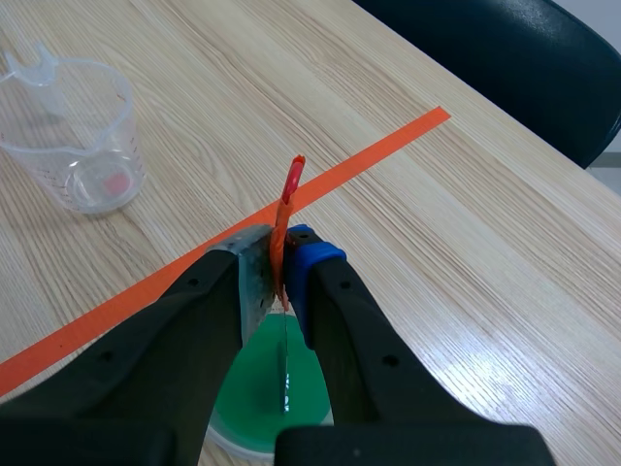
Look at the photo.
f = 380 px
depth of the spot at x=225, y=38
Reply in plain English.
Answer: The estimated depth of the spot at x=225, y=38 from the camera is 445 millimeters.
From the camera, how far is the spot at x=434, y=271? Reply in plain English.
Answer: The estimated depth of the spot at x=434, y=271 from the camera is 319 millimeters.
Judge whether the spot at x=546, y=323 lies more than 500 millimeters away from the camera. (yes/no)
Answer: No
